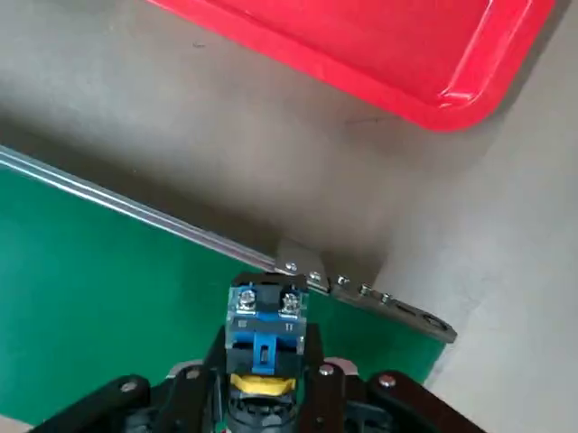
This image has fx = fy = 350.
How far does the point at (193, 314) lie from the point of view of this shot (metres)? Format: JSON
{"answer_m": 0.198}
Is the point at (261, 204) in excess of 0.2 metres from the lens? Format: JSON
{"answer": true}
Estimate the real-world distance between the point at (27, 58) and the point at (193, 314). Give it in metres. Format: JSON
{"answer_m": 0.210}
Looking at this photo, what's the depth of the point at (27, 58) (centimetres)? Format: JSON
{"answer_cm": 23.7}
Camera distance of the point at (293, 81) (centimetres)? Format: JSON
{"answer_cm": 23.8}
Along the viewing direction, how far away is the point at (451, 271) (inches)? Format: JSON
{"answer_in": 10.4}
